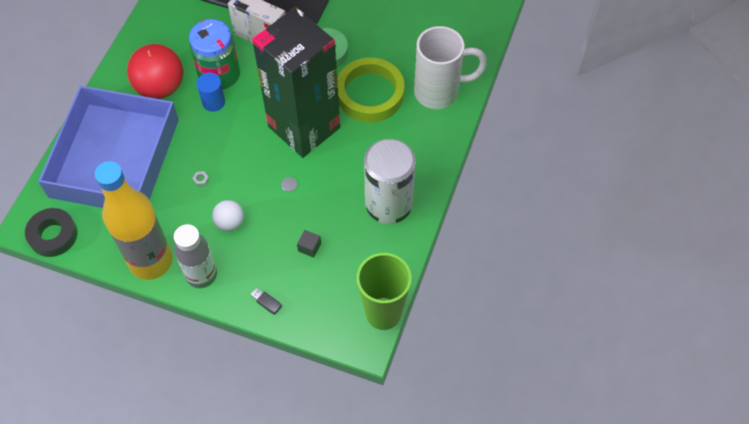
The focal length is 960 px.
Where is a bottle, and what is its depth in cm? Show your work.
Position in the image: (132, 224)
Endpoints: (108, 231), (152, 209)
Size in pixels = sqrt((152 - 108)^2 + (231 - 209)^2) = 49 px
Real size: about 5.8 cm
Distance from the camera = focal length * real size / size in pixels = 960 * 5.8 / 49 = 113.6 cm
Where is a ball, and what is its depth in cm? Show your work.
Position in the image: (228, 215)
Endpoints: (212, 215), (243, 215)
Size in pixels = 243 - 212 = 31 px
Real size: about 4.1 cm
Distance from the camera = focal length * real size / size in pixels = 960 * 4.1 / 31 = 127.0 cm
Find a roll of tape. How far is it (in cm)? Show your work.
Position in the image: (46, 222)
Endpoints: (30, 246), (72, 218)
Size in pixels = sqrt((72 - 30)^2 + (246 - 218)^2) = 50 px
Real size: about 6.5 cm
Distance from the camera = focal length * real size / size in pixels = 960 * 6.5 / 50 = 124.8 cm
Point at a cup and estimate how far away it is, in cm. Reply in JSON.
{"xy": [383, 285], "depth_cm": 123.1}
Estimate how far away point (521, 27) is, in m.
2.52
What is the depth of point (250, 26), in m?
1.43
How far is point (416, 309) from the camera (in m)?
2.14
